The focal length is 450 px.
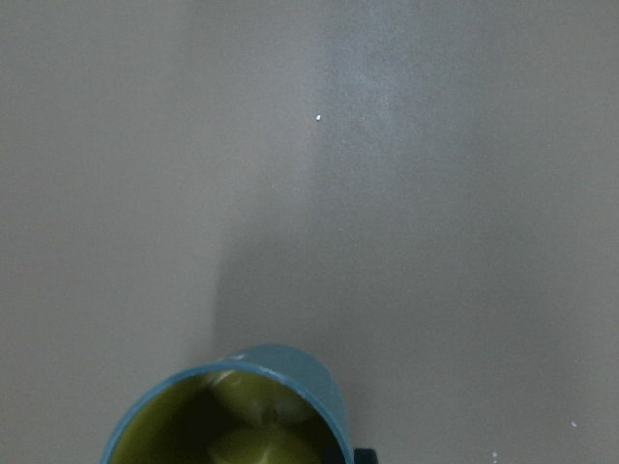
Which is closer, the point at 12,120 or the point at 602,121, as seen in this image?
the point at 602,121

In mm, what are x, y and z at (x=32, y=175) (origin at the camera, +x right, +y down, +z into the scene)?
(-183, -36, 293)

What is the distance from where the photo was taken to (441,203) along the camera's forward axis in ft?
0.899

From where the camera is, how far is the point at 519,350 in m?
0.258

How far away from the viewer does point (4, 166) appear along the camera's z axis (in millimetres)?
295

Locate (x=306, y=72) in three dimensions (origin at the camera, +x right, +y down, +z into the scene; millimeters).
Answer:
(-3, -104, 293)

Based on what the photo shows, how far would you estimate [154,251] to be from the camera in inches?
11.03

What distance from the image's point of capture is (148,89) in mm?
298

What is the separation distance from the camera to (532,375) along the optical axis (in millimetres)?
255

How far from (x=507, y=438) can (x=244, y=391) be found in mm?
150

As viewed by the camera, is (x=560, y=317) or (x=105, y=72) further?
(x=105, y=72)

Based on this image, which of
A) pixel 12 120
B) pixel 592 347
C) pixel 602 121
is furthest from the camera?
pixel 12 120

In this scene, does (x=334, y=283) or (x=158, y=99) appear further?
(x=158, y=99)

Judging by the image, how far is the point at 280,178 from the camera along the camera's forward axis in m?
0.283

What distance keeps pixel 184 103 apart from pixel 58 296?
14.6 centimetres

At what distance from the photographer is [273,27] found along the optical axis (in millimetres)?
299

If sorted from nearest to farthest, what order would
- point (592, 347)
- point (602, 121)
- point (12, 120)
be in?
1. point (592, 347)
2. point (602, 121)
3. point (12, 120)

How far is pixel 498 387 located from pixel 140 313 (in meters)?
0.216

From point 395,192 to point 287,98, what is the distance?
3.66 inches

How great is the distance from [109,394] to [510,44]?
331mm

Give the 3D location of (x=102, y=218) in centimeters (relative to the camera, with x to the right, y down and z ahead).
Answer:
(-13.3, -0.7, 28.6)

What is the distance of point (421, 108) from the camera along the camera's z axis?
28.4cm

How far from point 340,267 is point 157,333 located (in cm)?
11.9
